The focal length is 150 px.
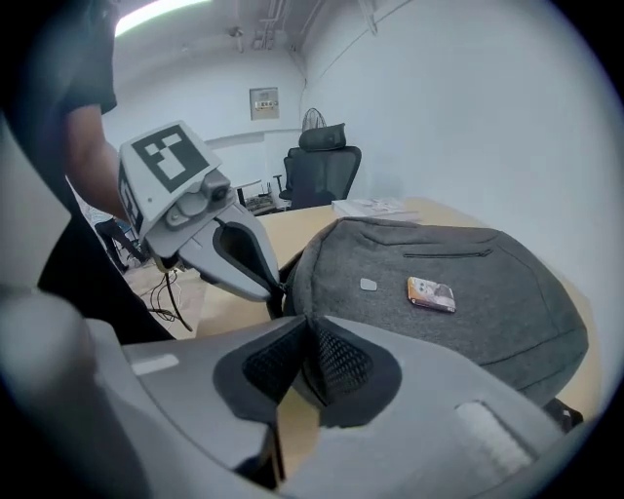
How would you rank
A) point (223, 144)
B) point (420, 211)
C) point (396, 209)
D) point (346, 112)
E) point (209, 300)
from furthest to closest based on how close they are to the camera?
point (223, 144)
point (346, 112)
point (420, 211)
point (396, 209)
point (209, 300)

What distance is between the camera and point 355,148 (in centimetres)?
70.3

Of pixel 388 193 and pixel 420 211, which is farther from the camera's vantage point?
pixel 388 193

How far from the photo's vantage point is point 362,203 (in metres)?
0.473

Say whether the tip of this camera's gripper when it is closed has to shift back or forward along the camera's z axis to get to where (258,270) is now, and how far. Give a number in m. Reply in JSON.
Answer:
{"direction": "forward", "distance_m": 0.050}

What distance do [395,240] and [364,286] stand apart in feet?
0.378

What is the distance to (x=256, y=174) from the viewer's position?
216.9 cm

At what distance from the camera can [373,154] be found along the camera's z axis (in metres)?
0.985

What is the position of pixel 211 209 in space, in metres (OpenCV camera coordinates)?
(-0.101, -0.036, 0.128)

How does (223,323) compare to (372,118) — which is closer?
(223,323)

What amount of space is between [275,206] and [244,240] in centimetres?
243.6

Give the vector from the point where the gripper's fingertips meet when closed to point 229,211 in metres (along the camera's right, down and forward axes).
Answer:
(-0.085, -0.091, 0.042)

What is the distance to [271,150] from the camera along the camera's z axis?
2085mm

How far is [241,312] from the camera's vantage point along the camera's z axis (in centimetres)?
18.5

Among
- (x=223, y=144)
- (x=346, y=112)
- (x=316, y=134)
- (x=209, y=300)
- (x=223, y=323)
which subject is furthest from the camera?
(x=223, y=144)

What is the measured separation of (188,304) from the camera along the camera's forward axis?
1.029 meters

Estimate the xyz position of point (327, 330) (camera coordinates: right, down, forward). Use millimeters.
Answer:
(9, 55, 87)

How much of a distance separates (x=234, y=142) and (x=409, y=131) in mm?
2324

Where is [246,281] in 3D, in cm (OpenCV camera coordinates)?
(-6.4, 3.5, 13.3)

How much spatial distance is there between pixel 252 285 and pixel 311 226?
304 millimetres

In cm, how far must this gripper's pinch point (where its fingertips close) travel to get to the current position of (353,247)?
14.3

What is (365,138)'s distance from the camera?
1016 millimetres

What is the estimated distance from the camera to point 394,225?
0.251m

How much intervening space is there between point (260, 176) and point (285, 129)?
87.8 cm

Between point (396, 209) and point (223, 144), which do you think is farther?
point (223, 144)

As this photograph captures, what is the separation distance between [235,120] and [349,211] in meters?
2.519

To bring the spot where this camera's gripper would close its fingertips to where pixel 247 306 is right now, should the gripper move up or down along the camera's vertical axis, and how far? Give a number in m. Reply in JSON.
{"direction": "down", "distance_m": 0.036}
